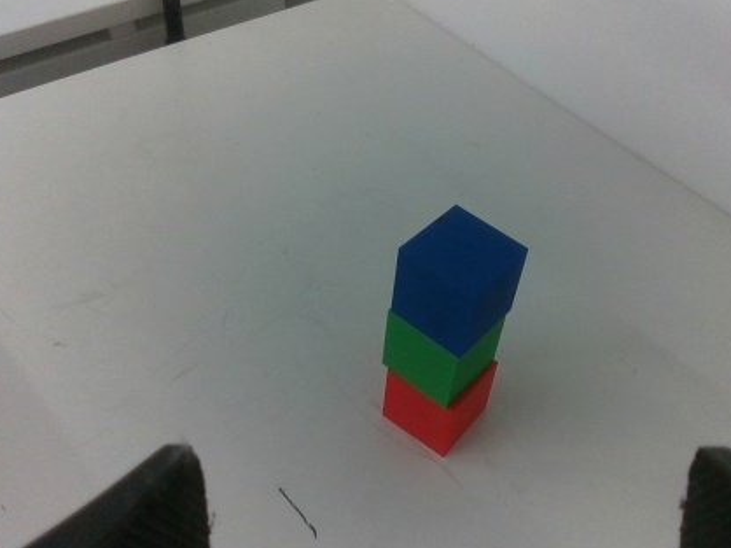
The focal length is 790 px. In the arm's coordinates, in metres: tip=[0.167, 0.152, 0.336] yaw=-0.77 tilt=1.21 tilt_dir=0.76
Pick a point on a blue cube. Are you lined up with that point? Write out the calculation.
Blue cube: at (460, 261)
Spot straight below the gripper: below the picture
Offset right in the picture ≈ 0.037 m
Offset up in the picture ≈ 0.253 m
Picture right, in the arm's axes = (cos(yaw), sin(yaw)) = (cos(-0.77), sin(-0.77)) = (0.718, -0.696)
Picture up, in the arm's axes = (-sin(yaw), cos(yaw)) = (0.696, 0.718)
Move = offset right × picture right + offset up × picture up = 0.037 × (0.718, -0.696) + 0.253 × (0.696, 0.718) = (0.203, 0.156) m
New position = tip + move = (0.167, 0.152) + (0.203, 0.156) = (0.370, 0.308) m
Distance to move = √(0.203² + 0.156²) = 0.256 m
Lined up (within 0.02 m)? 0.256 ≥ 0.02, so no
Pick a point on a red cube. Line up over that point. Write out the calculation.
Red cube: at (436, 424)
Spot straight below the gripper: below the picture
Offset right in the picture ≈ 0.040 m
Offset up in the picture ≈ 0.242 m
Picture right, in the arm's axes = (cos(yaw), sin(yaw)) = (cos(-0.77), sin(-0.77)) = (0.718, -0.696)
Picture up, in the arm's axes = (-sin(yaw), cos(yaw)) = (0.696, 0.718)
Move = offset right × picture right + offset up × picture up = 0.040 × (0.718, -0.696) + 0.242 × (0.696, 0.718) = (0.197, 0.146) m
New position = tip + move = (0.167, 0.152) + (0.197, 0.146) = (0.364, 0.298) m
Distance to move = √(0.197² + 0.146²) = 0.245 m
Lined up before moving (within 0.02 m)? 0.245 ≥ 0.02, so no
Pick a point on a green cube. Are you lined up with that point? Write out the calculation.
Green cube: at (439, 373)
Spot straight below the gripper: below the picture
Offset right in the picture ≈ 0.036 m
Offset up in the picture ≈ 0.240 m
Picture right, in the arm's axes = (cos(yaw), sin(yaw)) = (cos(-0.77), sin(-0.77)) = (0.718, -0.696)
Picture up, in the arm's axes = (-sin(yaw), cos(yaw)) = (0.696, 0.718)
Move = offset right × picture right + offset up × picture up = 0.036 × (0.718, -0.696) + 0.240 × (0.696, 0.718) = (0.193, 0.147) m
New position = tip + move = (0.167, 0.152) + (0.193, 0.147) = (0.360, 0.299) m
Distance to move = √(0.193² + 0.147²) = 0.243 m
Lined up (within 0.02 m)? 0.243 ≥ 0.02, so no
